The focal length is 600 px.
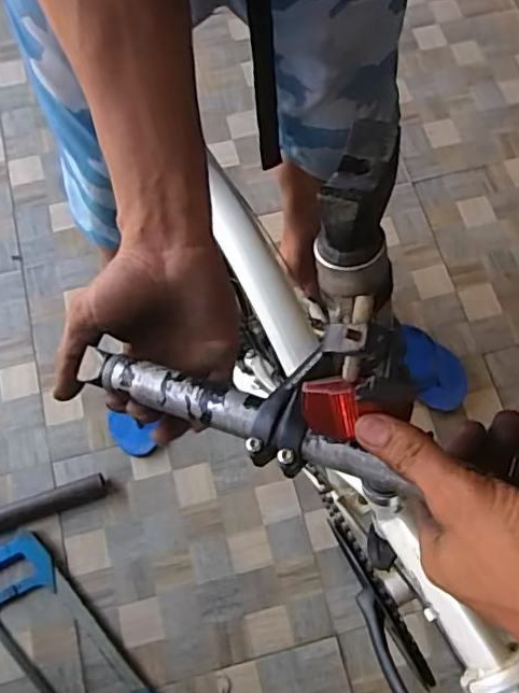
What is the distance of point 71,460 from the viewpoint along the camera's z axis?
1046 millimetres

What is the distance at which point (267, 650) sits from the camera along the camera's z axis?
2.988ft

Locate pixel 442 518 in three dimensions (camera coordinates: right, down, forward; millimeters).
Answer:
(78, 74, 248)

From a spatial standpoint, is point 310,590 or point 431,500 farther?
point 310,590

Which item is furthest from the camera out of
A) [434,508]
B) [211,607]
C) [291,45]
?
[211,607]

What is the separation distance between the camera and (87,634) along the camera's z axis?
929mm

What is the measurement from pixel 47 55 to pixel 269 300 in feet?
0.97

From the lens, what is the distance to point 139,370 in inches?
14.82

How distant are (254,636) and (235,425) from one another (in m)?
0.71

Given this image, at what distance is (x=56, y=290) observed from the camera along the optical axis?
1.19 metres

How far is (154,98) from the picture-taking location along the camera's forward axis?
0.39 meters

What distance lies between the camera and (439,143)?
128.0 centimetres

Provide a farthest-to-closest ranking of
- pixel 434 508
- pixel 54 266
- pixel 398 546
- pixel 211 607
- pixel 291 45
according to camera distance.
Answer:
1. pixel 54 266
2. pixel 211 607
3. pixel 291 45
4. pixel 398 546
5. pixel 434 508

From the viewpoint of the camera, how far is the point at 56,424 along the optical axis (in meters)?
1.07

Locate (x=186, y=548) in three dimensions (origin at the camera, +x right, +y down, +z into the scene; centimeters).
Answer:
(-12.0, 33.8, 98.3)

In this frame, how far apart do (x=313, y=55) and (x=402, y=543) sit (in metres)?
0.48

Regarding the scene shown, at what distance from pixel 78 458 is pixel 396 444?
87.0cm

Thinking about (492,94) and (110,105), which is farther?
(492,94)

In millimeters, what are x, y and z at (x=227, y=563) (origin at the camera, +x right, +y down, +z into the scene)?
(-52, 359, 966)

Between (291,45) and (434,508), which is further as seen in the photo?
(291,45)

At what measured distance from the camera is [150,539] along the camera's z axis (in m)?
0.99

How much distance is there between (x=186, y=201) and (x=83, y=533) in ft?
2.47

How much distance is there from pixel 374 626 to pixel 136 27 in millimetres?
598
